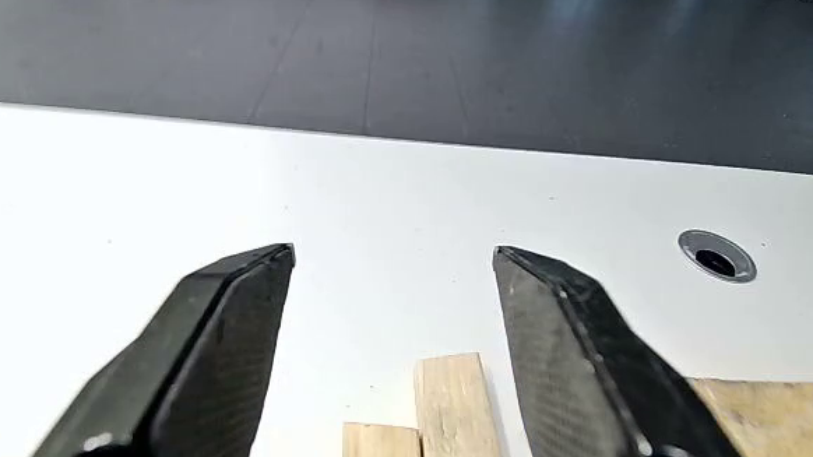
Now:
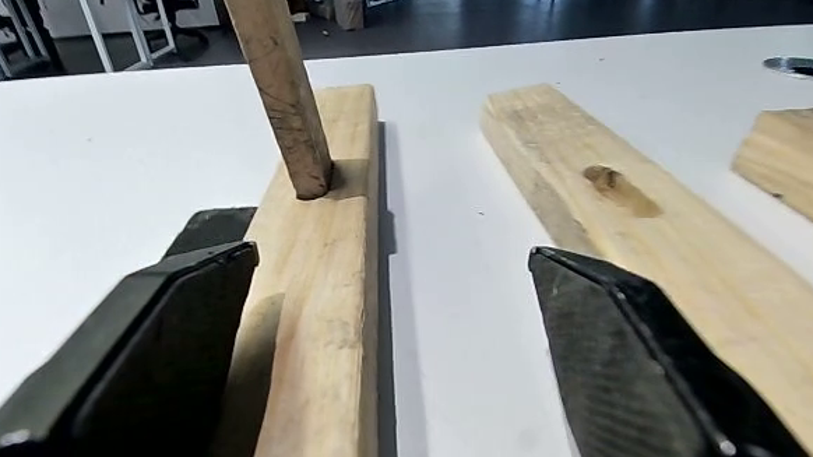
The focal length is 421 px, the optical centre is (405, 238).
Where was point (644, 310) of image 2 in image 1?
on the gripper
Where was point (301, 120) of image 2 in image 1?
hidden
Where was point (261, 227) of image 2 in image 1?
hidden
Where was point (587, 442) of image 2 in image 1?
on the gripper
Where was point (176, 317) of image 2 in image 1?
on the gripper
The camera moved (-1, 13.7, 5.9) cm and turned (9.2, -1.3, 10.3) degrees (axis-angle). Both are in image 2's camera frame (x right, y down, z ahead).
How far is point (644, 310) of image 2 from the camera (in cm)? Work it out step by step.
Same point in image 1: it moves with the camera, so can't triangulate
Depth ≈ 6.2 cm
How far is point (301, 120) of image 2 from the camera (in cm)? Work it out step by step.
Same point in image 1: hidden, so can't triangulate
Depth ≈ 12.3 cm
